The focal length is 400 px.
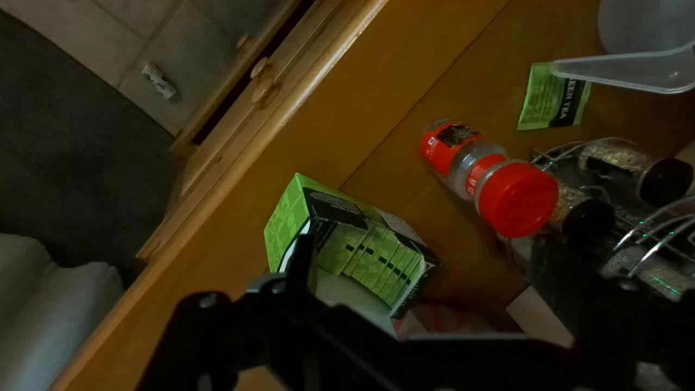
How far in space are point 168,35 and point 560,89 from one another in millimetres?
1014

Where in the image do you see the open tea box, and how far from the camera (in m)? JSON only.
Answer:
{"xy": [352, 244], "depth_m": 0.373}

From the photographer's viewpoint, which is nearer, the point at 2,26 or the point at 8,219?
the point at 2,26

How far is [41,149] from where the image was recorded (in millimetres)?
1117

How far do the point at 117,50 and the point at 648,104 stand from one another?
1.161m

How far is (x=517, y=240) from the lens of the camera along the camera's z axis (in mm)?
404

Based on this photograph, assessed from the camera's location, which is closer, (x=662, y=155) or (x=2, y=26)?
(x=662, y=155)

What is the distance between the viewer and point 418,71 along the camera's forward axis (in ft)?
1.166

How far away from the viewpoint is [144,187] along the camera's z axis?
1.225 metres

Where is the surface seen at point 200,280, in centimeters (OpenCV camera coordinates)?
(-15.0, 8.2, 39.8)

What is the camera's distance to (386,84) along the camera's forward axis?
1.161ft

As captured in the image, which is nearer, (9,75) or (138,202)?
(9,75)

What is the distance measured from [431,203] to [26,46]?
113.9cm

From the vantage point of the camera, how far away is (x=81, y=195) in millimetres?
1195

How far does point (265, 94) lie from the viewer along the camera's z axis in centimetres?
50.1

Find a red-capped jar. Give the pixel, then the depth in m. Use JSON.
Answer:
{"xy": [488, 174], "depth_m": 0.292}

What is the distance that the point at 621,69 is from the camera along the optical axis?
0.308 m

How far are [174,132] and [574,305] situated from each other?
1.227 metres

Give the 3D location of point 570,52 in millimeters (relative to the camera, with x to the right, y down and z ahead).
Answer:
(211, -139, 383)
